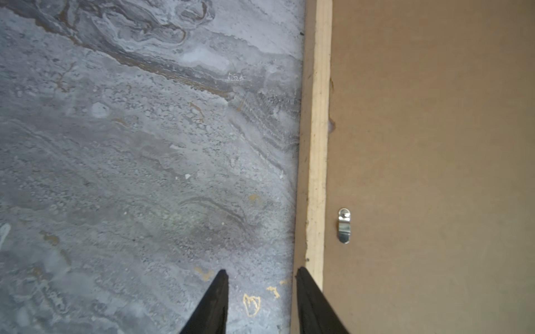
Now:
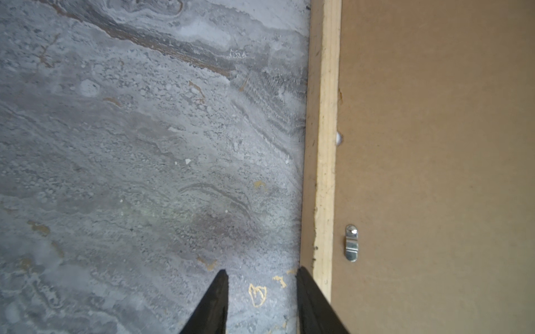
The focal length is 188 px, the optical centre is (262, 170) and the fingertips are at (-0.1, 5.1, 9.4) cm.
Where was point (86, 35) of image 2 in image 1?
[98, 63]
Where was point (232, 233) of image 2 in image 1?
[228, 245]
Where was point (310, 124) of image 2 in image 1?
[303, 139]
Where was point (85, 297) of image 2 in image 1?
[89, 303]
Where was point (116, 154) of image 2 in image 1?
[122, 169]
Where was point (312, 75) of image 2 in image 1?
[305, 95]
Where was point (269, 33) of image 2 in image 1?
[265, 58]
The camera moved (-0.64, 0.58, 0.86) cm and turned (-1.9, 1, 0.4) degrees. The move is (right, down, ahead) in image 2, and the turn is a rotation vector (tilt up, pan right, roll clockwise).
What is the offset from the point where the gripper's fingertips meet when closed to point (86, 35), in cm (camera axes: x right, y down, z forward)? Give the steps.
Match in image 1: (98, 63)
Lens distortion: small
Without the rotation = (98, 63) rotated by (1.9, -1, -0.4) degrees = (88, 54)
Parallax in y = 54 − 35 = 19 px
Pixels from centre = 54 − 170 = -116 px
Depth = (focal length × move down − pixels from centre × move ahead) / parallax = (188 × 0.58 − (-116) × 0.86) / 19 = (109.04 − (-99.76)) / 19 = 208.8 / 19 = 11.0 cm
Right of the camera ≈ -10.3 cm
Down from the camera ≈ -7.5 cm
Offset = (right, down, depth) − fingertips = (-10.3, -7.5, 11.0) − (-0.1, 5.1, 9.4) = (-10.2, -12.6, 1.6) cm
Is that point where the fingertips would close? no
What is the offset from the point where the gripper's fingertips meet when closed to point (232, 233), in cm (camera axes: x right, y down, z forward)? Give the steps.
Match in image 1: (228, 245)
Lens distortion: small
Without the rotation = (228, 245) rotated by (1.9, -1, -0.4) degrees = (226, 238)
Parallax in x = 226 − 232 = -6 px, too small to triangulate
Depth by eye ≈ 13.3 cm
Right of the camera ≈ -2.1 cm
Down from the camera ≈ 4.2 cm
Offset = (right, down, depth) − fingertips = (-2.1, 4.2, 13.3) − (-0.1, 5.1, 9.4) = (-2.0, -0.9, 3.9) cm
Is that point where the fingertips would close? no
